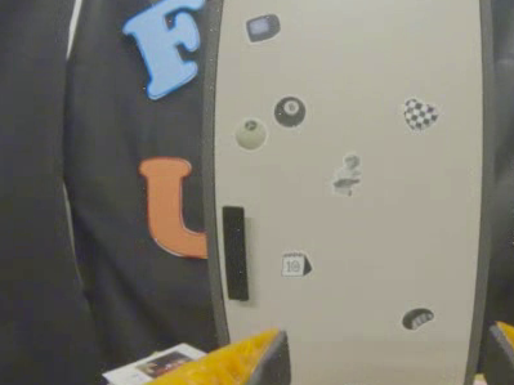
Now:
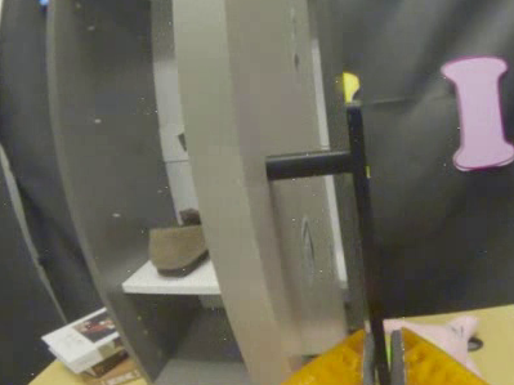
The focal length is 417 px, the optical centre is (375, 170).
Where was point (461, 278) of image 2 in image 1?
hidden
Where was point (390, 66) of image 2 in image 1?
hidden
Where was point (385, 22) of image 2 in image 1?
hidden
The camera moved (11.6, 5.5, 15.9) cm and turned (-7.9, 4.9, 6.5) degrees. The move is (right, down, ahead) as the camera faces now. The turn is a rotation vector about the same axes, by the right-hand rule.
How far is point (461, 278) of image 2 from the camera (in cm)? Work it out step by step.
Same point in image 1: hidden, so can't triangulate
Estimated depth: about 109.3 cm
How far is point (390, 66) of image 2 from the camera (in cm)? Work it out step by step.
Same point in image 1: hidden, so can't triangulate
Estimated depth: about 98.1 cm
